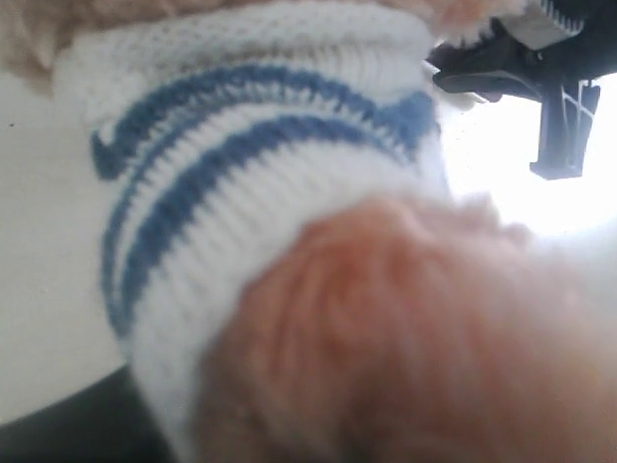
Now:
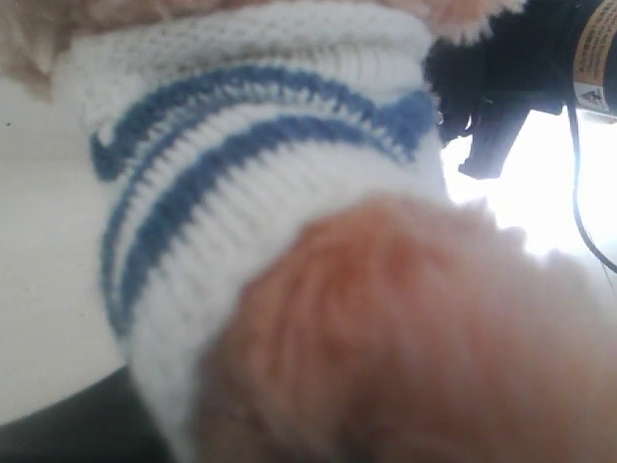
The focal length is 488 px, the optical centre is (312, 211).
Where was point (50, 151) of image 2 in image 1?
[55, 149]
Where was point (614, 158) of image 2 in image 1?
out of view
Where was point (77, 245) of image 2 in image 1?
[88, 243]
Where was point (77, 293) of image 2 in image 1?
[91, 291]
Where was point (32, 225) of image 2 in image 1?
[42, 225]
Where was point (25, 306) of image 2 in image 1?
[40, 307]
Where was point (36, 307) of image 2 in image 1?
[51, 307]
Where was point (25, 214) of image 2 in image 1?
[34, 215]
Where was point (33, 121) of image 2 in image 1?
[36, 119]
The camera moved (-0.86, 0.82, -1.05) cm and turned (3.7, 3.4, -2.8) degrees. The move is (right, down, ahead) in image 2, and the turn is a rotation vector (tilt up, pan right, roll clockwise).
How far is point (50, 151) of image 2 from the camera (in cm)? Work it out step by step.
In image 1: (55, 149)
Lens distortion: small
Corrected for the turn = (55, 149) rotated by (-3.7, -3.4, 2.8) degrees = (21, 166)
Shift in x = 21 - 50 = -29 px
Pixels from centre = 21 - 312 = -291 px
Depth = (focal length * move right - pixels from centre * move ahead) / shift = (488 * (-0.86) - (-291) * (-1.05)) / (-29) = (-419.68 - 305.55) / (-29) = -725.23 / (-29) = 25.0 cm
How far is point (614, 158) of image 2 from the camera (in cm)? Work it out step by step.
In image 1: out of view, so can't triangulate
Depth ≈ 117.6 cm
